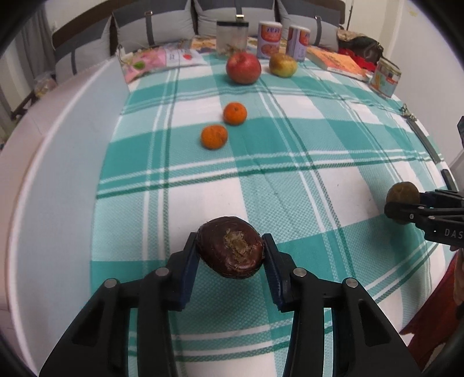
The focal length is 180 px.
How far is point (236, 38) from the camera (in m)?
0.33
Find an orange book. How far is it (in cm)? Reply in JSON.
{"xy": [336, 62], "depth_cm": 39.7}
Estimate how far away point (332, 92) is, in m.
0.31
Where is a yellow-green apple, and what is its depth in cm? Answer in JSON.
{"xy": [283, 65], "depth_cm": 29.8}
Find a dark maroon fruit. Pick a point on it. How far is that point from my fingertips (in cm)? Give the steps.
Where the fingertips would meet: pixel (229, 238), depth ≈ 13.1 cm
Dark maroon fruit: pixel (230, 251), depth ≈ 9.8 cm
Forward = object depth − fingertip depth = 9.8 − 13.1 = -3.3 cm
Right of the fingertips ≈ 0.1 cm
Down from the fingertips ≈ -0.1 cm
Straight-line distance = √(forward² + right² + down²) = √((-3.3)² + 0.1² + (-0.1)²) = 3.3 cm
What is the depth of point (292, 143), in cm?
21.8
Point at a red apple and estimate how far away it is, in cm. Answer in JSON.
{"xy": [243, 67], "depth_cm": 26.0}
